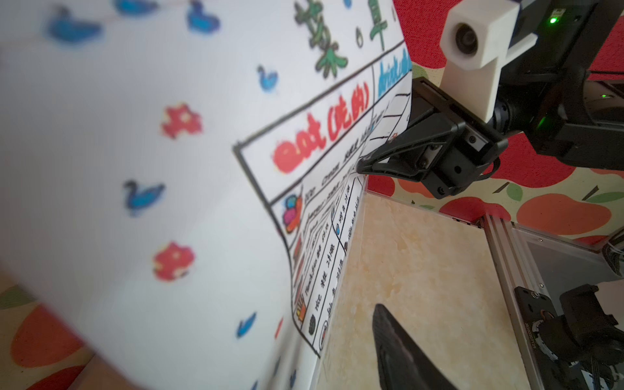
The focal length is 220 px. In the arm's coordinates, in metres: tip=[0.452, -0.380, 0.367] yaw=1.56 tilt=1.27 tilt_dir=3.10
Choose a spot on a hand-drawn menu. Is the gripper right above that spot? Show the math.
Hand-drawn menu: pixel (306, 155)
Spot straight below the gripper: below the picture
Offset right in the picture ≈ -0.005 m
Offset up in the picture ≈ 0.020 m
Picture right, in the arm's axes = (cos(yaw), sin(yaw)) = (cos(1.56), sin(1.56)) = (0.011, 1.000)
Picture up, in the arm's axes = (-sin(yaw), cos(yaw)) = (-1.000, 0.011)
Move = offset right * picture right + offset up * picture up = -0.005 * (0.011, 1.000) + 0.020 * (-1.000, 0.011) = (-0.020, -0.005) m
Goal = tip + move = (0.452, -0.380) + (-0.020, -0.005) = (0.432, -0.385) m
Length of the move = sqrt((-0.020)^2 + (-0.005)^2) = 0.021 m
Lined up (within 0.02 m)? 0.021 >= 0.02, so no
